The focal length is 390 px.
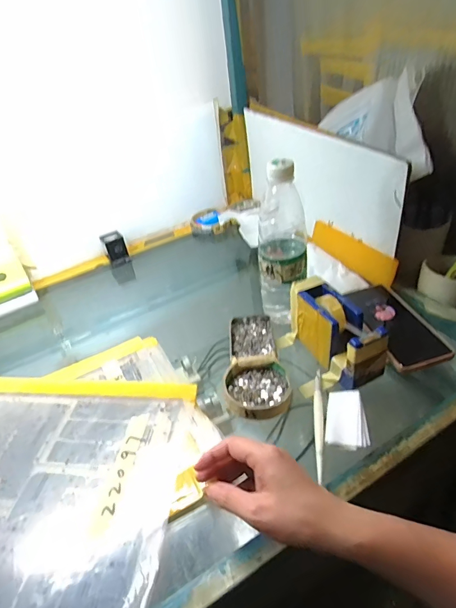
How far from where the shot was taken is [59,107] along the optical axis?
2.526 ft

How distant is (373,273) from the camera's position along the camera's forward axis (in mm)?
649

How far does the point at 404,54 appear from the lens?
62.0 cm

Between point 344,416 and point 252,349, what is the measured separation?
0.514ft

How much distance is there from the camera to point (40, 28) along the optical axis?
0.705 metres

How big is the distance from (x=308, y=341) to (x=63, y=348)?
23.55 inches

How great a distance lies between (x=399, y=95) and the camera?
1.966 ft

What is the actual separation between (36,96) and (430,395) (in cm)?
89.9

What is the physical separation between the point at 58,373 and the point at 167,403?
175 millimetres

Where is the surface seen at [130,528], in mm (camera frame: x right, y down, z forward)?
(-91, 209, 365)

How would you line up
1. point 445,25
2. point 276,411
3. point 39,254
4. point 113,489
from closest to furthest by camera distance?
point 113,489
point 276,411
point 445,25
point 39,254

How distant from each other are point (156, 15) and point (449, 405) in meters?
0.818

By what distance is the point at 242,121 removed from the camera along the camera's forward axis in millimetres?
832

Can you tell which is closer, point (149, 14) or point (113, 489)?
point (113, 489)

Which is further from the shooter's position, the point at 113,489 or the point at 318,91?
the point at 318,91

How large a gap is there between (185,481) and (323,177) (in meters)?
0.533

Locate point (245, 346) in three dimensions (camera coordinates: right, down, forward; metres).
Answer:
(0.024, 0.060, 0.549)

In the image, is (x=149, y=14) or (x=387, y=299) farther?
(x=149, y=14)

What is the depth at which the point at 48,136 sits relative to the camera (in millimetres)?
780

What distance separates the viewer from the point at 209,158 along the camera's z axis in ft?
2.825

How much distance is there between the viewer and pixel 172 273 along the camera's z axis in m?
0.899

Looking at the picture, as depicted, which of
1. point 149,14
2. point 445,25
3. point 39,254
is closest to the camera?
point 445,25

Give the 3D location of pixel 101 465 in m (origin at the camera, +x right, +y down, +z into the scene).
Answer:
(-0.137, 0.174, 0.421)
